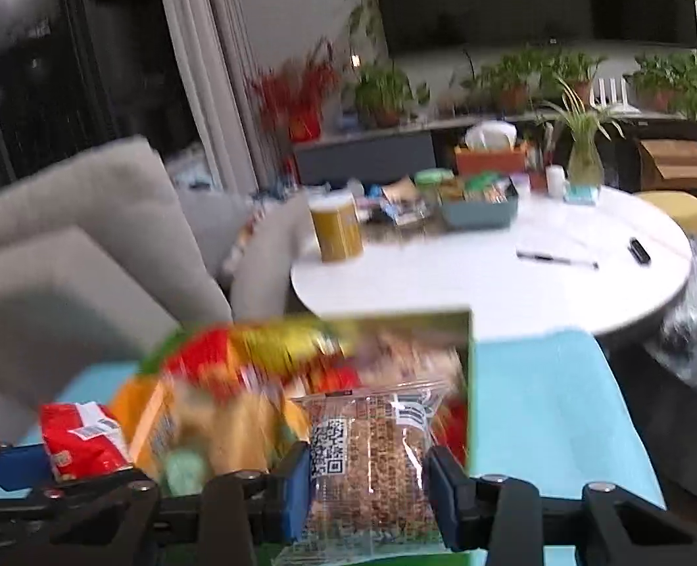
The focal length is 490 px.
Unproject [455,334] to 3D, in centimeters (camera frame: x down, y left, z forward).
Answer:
(3.9, -8.3, 37.1)

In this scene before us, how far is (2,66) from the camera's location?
120.1 cm

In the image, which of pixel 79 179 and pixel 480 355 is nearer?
pixel 480 355

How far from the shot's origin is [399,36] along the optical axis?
6.972ft

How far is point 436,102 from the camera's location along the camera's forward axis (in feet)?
7.321

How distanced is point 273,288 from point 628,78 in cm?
208.5

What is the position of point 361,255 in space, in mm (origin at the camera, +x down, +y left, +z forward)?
(-52, -25, 916)

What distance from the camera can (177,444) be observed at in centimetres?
29.9

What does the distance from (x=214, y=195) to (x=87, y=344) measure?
14.78 inches

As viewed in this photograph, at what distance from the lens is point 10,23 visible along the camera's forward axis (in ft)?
3.980

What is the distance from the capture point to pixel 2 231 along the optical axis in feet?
1.756

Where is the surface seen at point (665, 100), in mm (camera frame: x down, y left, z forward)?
(-907, -1458, 1835)

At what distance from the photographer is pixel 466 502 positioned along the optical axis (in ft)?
0.297

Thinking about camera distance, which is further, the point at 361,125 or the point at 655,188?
the point at 361,125

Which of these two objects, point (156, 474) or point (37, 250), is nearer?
point (156, 474)

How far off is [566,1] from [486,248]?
5.869 ft

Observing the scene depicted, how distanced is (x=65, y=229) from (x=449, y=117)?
2.014 meters

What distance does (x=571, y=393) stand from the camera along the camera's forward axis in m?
0.344

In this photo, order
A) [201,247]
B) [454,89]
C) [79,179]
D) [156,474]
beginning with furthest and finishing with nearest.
[454,89] → [201,247] → [79,179] → [156,474]

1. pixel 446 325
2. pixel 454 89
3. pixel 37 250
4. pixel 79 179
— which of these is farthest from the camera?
pixel 454 89

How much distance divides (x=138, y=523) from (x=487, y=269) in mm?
745

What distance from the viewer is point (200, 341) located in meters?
0.367

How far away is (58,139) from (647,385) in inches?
73.92
